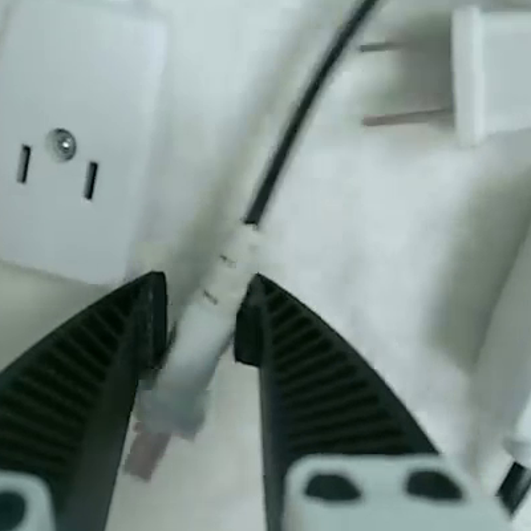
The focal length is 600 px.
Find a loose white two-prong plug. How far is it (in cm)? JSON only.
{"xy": [505, 68], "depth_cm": 10.2}
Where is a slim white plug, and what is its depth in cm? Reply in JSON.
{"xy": [190, 360], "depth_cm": 11.9}
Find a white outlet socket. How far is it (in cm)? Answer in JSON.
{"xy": [67, 141], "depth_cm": 11.8}
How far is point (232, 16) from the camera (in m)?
0.113
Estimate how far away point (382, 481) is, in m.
0.073
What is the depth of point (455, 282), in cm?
11.9
